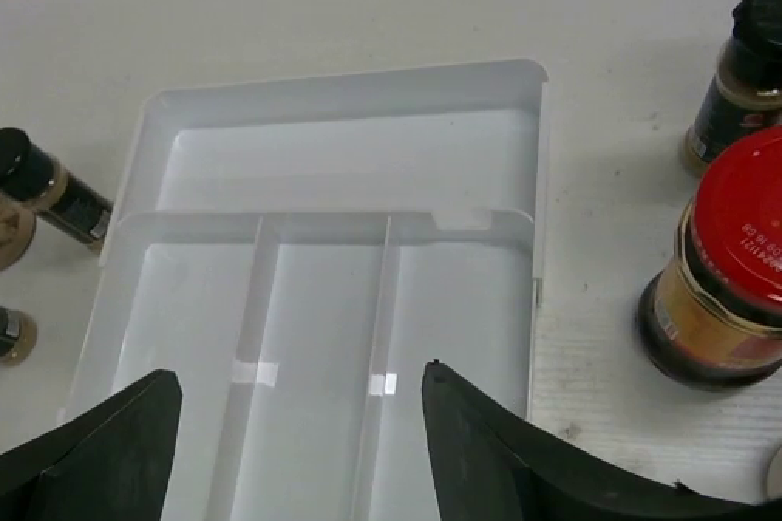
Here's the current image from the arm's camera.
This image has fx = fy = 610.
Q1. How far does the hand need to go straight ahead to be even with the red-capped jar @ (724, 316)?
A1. 0.048 m

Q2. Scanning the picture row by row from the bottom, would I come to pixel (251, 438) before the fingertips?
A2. yes

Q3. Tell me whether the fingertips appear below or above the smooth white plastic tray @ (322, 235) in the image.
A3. below

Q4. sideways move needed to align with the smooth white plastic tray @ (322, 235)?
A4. 0.008 m right

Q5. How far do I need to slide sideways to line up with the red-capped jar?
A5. 0.146 m right

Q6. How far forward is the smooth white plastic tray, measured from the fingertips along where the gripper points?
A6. 0.194 m

